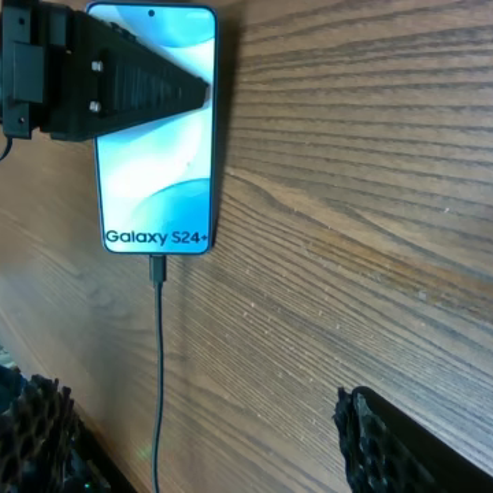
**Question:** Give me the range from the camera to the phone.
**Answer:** 27.7 cm

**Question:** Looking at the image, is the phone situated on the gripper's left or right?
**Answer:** Left

